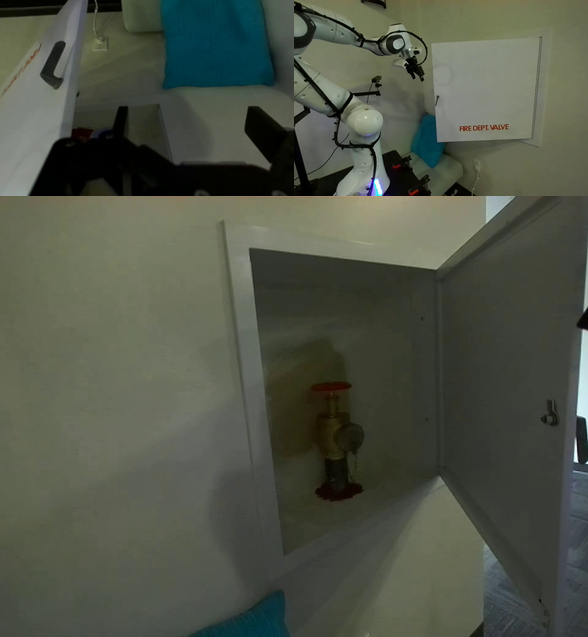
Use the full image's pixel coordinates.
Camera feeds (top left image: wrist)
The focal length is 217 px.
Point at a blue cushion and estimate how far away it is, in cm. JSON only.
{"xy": [215, 35], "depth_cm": 89.6}
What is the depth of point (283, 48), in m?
0.910
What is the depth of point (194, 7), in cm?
91.4
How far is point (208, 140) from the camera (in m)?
0.736
